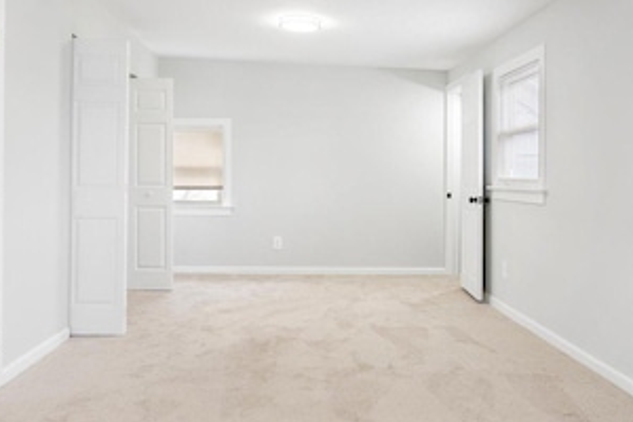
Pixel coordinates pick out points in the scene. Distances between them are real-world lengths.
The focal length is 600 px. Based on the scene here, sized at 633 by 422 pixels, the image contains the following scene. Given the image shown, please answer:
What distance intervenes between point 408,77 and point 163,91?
114 inches

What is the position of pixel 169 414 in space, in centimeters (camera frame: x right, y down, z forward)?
(-69, 94, 276)

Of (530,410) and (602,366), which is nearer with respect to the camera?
(530,410)

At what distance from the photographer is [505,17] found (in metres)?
4.79

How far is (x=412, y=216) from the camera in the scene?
705cm

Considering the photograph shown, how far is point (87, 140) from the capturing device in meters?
3.95

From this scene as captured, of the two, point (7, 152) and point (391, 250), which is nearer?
point (7, 152)

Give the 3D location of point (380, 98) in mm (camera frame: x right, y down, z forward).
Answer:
(728, -1319, 6975)

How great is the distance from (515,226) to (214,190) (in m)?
3.38

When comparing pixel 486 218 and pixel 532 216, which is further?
pixel 486 218

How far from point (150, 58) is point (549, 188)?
13.7 ft

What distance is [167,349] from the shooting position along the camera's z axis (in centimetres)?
382

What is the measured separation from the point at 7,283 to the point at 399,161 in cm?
481

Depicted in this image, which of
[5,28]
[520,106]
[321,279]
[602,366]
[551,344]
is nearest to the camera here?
[5,28]

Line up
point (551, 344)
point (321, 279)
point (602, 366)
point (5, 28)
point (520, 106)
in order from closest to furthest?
point (5, 28) → point (602, 366) → point (551, 344) → point (520, 106) → point (321, 279)

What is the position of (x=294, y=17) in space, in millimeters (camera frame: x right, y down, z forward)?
(-187, -1544, 4724)

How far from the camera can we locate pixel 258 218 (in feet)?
22.5

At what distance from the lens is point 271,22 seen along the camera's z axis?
4.91 m

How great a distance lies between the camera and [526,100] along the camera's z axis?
496cm

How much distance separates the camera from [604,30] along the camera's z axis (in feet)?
11.8

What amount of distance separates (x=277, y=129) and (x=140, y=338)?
11.1ft

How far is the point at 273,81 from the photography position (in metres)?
6.79

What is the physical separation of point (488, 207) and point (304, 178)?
7.10 ft
